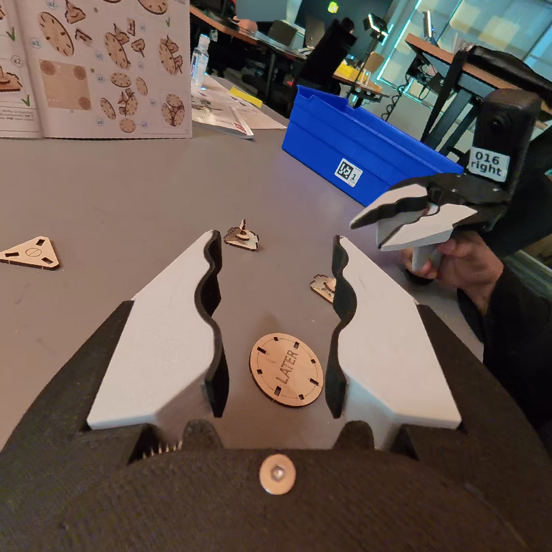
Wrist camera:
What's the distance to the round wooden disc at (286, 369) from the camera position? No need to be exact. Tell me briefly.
That's 20 centimetres.
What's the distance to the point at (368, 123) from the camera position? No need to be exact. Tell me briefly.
That's 62 centimetres.
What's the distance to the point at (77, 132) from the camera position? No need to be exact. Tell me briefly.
That's 30 centimetres.
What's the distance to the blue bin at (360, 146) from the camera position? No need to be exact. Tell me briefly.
That's 46 centimetres.
